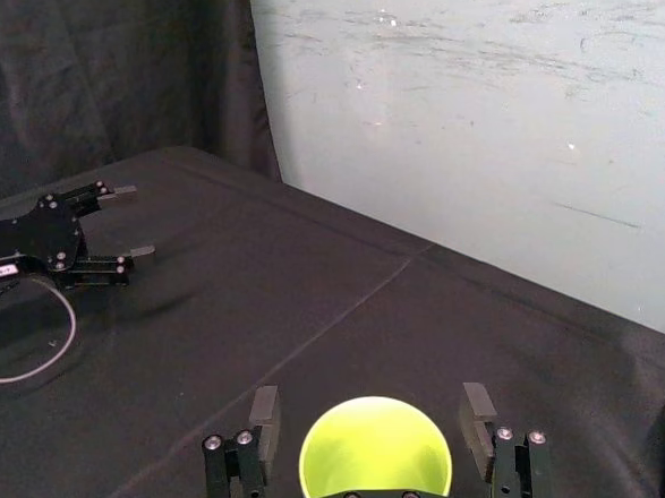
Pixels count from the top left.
camera to the spot at x=476, y=271 longer than camera to the spot at x=14, y=183?
1. Yes
2. No
-> 2.
Depth estimate for the spot at x=57, y=5, please.
1. 219 cm
2. 120 cm
3. 66 cm
-> 3.
Depth of the spot at x=647, y=332 from the viewer?
1. 78 cm
2. 53 cm
3. 36 cm
-> 3.
the depth at the spot at x=171, y=487?
1. 29 cm
2. 14 cm
-> 1.
is the spot at x=512, y=413 further away than 50 cm from cam
1. No
2. Yes
-> 1.
The spot at x=647, y=332 is how far from the spot at x=556, y=418?
1. 13 cm
2. 25 cm
-> 1.
Is the spot at x=556, y=418 nearer than 15 cm to the camera or not?
1. Yes
2. No
-> 2.
